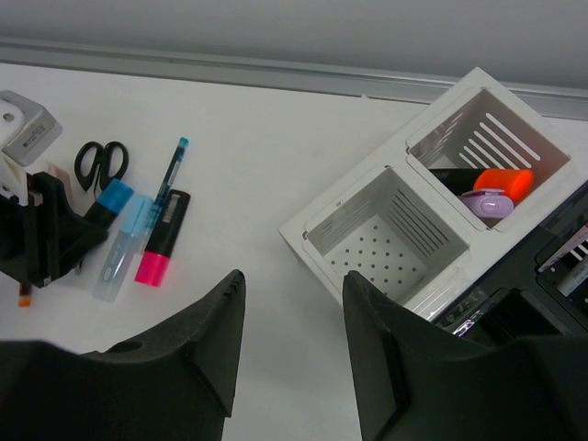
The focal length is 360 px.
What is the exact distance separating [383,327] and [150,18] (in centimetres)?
51.7

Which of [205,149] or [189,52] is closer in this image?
[205,149]

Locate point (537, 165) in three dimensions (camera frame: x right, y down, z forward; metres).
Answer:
(0.173, -0.041, 0.259)

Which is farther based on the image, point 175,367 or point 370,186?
point 370,186

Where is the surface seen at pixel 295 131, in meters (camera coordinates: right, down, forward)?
(-0.004, -0.102, 0.407)

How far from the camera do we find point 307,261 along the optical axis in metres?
0.23

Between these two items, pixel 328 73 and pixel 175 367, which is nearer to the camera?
pixel 175 367

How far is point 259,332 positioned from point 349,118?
0.25 m

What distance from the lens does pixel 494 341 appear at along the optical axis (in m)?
0.24

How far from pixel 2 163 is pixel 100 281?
162mm

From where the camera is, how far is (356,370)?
0.11m

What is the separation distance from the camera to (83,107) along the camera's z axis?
45.1 cm

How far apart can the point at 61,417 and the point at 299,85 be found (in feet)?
1.46

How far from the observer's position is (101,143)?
0.43 m

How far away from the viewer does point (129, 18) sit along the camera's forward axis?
0.47 m

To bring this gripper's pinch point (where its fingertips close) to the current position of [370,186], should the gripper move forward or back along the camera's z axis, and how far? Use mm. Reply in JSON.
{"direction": "forward", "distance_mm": 104}

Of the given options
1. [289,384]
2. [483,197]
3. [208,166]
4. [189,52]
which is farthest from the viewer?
[189,52]

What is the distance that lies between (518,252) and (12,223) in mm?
376

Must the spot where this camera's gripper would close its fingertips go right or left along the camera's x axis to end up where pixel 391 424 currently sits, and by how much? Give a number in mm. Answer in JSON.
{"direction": "right", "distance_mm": 21}

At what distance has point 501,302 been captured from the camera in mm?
218

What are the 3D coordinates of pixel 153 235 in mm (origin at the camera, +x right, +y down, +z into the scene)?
(-151, 13, 376)

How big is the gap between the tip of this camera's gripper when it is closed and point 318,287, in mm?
212

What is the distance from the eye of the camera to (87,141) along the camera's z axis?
17.13 inches

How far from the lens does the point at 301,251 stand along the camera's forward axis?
236 millimetres

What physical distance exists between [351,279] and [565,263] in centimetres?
19.0

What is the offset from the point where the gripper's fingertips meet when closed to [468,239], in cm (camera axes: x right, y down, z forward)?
(10.9, -1.3, 7.7)

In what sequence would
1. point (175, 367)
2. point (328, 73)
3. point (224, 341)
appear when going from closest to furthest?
point (175, 367), point (224, 341), point (328, 73)
